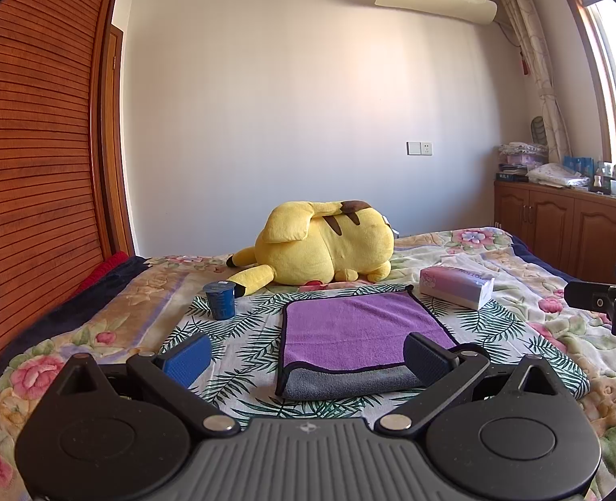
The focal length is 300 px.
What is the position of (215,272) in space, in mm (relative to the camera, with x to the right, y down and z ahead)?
(-291, 68, 916)

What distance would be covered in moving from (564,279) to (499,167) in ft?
4.505

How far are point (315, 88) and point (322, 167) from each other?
49.9 centimetres

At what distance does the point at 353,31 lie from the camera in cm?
151.8

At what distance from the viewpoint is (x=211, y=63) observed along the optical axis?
5.071 feet

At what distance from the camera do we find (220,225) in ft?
5.960

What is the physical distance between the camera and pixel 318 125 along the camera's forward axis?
167.7cm

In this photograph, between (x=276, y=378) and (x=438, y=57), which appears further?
(x=438, y=57)

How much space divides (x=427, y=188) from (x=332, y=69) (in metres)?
0.957

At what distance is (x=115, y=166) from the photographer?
156.1cm

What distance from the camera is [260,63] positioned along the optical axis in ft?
5.133

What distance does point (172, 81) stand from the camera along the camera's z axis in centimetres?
156.0

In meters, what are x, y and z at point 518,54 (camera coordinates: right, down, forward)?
(1.588, -1.525, 1.477)

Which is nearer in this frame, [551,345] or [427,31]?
[551,345]

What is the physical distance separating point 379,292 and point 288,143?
1.299m

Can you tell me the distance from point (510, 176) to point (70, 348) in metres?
2.210

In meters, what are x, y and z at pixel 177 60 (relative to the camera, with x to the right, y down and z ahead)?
(-0.844, -1.250, 1.522)

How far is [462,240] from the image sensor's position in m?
1.033

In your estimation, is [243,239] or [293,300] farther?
[243,239]

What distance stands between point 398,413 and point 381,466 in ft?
0.061

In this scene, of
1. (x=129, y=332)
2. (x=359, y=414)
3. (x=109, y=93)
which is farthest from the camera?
(x=109, y=93)

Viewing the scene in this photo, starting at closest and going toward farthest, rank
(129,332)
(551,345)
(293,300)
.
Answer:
(551,345)
(129,332)
(293,300)

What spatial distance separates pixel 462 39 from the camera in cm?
149.8
